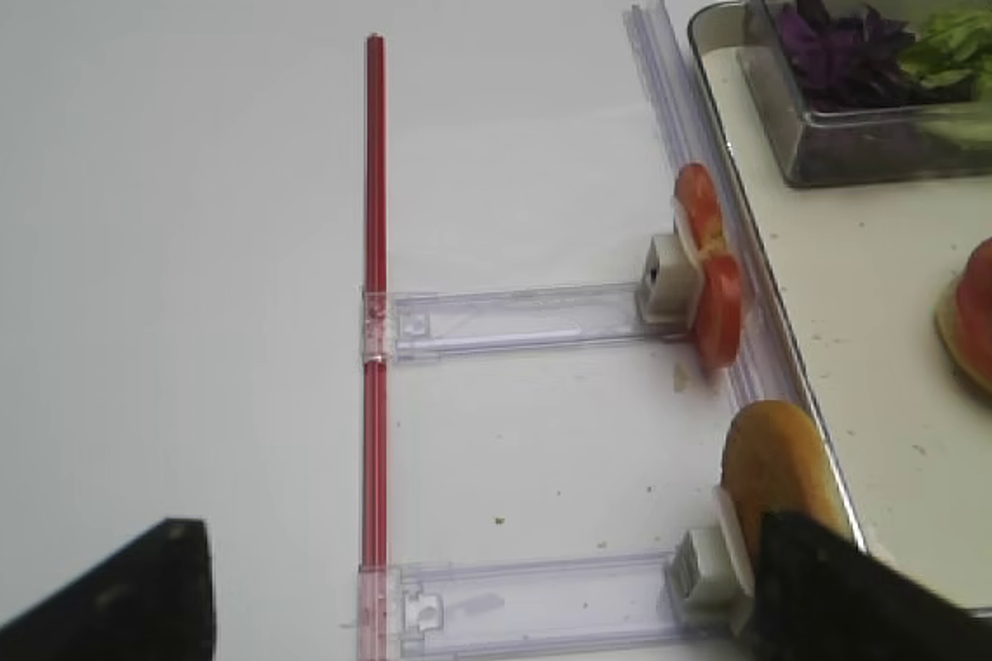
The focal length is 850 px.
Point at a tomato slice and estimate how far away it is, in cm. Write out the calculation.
Pixel: (717, 320)
Edge pixels: (712, 371), (724, 254)
Size in the image = sqrt((724 - 712)^2 + (371 - 254)^2) = 118 px
Actual size ≈ 4.9 cm
Distance from the camera = focal length * actual size / size in the image = 850 * 4.9 / 118 = 35.3 cm
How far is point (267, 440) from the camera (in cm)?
37.4
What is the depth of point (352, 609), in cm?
33.2
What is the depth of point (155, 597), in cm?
10.1
